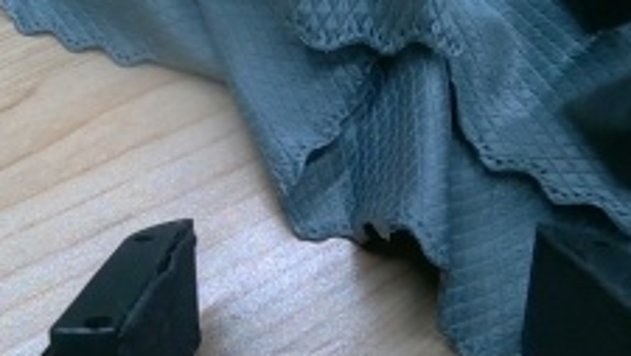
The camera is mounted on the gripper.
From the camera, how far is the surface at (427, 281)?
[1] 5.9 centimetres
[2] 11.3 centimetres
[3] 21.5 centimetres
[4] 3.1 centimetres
[2] 11.3 centimetres

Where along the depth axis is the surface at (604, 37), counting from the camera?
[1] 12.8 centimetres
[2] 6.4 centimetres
[1] 12.8 centimetres

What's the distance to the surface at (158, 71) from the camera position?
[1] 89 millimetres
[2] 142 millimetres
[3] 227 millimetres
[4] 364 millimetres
[2] 142 millimetres

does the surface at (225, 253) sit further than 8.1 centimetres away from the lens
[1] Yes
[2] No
[1] Yes

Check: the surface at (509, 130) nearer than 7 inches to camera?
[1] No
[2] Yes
[2] Yes

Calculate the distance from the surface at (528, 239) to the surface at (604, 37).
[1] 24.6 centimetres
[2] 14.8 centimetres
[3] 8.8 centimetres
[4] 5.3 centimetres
[4] 5.3 centimetres

